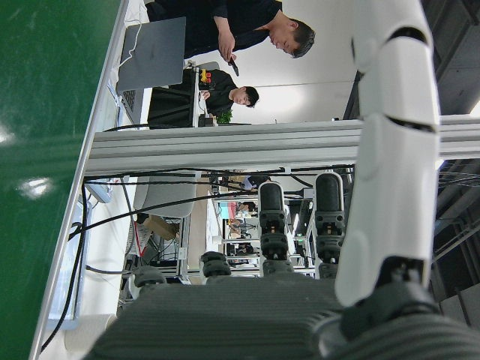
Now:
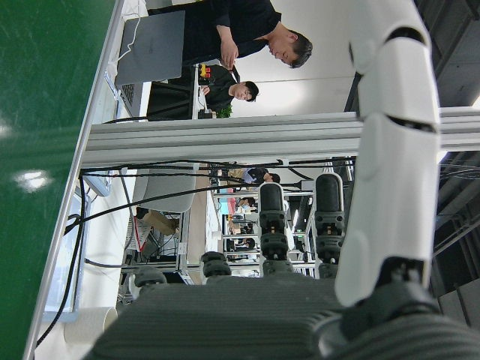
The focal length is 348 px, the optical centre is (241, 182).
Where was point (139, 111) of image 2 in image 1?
[140, 117]
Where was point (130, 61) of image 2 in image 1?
[131, 67]
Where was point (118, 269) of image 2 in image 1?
[119, 275]
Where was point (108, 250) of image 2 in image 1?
[109, 256]
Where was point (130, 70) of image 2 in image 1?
[131, 76]
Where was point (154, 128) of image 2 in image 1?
[155, 136]
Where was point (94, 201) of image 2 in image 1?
[95, 207]
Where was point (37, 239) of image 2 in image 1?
[40, 251]
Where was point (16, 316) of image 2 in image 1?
[20, 329]
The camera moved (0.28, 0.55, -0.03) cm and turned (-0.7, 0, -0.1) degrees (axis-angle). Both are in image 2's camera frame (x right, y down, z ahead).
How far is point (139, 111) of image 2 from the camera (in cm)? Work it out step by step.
In image 1: (140, 117)
Lens distortion: small
With the camera's turn undone = (140, 117) rotated by (0.7, 0, 0.1) degrees = (140, 112)
Shift in x = 140 - 139 = 1 px, too small to triangulate
Depth by eye: about 130.2 cm
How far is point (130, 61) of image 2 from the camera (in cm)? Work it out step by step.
In image 1: (131, 67)
Lens distortion: small
With the camera's turn undone = (131, 67) rotated by (0.7, 0, 0.1) degrees = (131, 62)
Shift in x = 131 - 130 = 1 px, too small to triangulate
Depth by eye: about 112.2 cm
